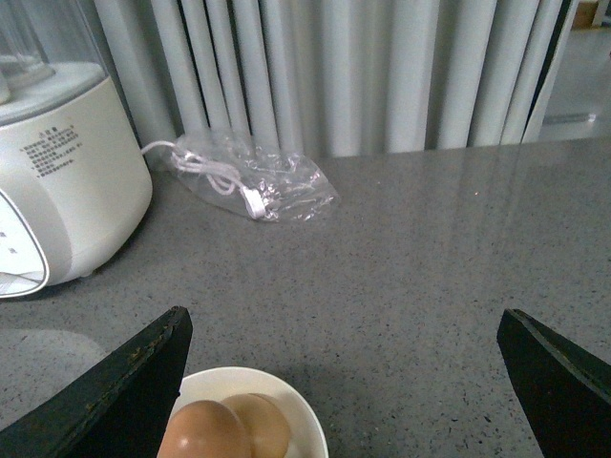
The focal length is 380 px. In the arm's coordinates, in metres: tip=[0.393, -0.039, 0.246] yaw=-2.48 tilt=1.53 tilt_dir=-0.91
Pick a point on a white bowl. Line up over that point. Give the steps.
White bowl: at (217, 384)
Spot straight below the gripper: below the picture
Gap right in the picture ≈ -0.076 m
Gap up in the picture ≈ 0.073 m
Picture right, in the arm's axes = (cos(yaw), sin(yaw)) = (cos(-2.48), sin(-2.48)) = (-0.789, -0.614)
Picture up, in the arm's axes = (-sin(yaw), cos(yaw)) = (0.614, -0.789)
Move = gap right * picture right + gap up * picture up = -0.076 * (-0.789, -0.614) + 0.073 * (0.614, -0.789) = (0.105, -0.011) m
Target = tip + move = (0.393, -0.039) + (0.105, -0.011) = (0.498, -0.050) m
Distance to move = sqrt(0.105^2 + (-0.011)^2) = 0.106 m
Lined up already (within 0.02 m)? 0.106 >= 0.02, so no
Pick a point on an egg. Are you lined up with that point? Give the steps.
Egg: at (204, 429)
Spot straight below the gripper: below the picture
Gap right in the picture ≈ -0.063 m
Gap up in the picture ≈ 0.022 m
Picture right, in the arm's axes = (cos(yaw), sin(yaw)) = (cos(-2.48), sin(-2.48)) = (-0.789, -0.614)
Picture up, in the arm's axes = (-sin(yaw), cos(yaw)) = (0.614, -0.789)
Move = gap right * picture right + gap up * picture up = -0.063 * (-0.789, -0.614) + 0.022 * (0.614, -0.789) = (0.063, 0.021) m
Target = tip + move = (0.393, -0.039) + (0.063, 0.021) = (0.456, -0.018) m
Distance to move = sqrt(0.063^2 + 0.021^2) = 0.066 m
Lined up (within 0.02 m)? 0.066 >= 0.02, so no
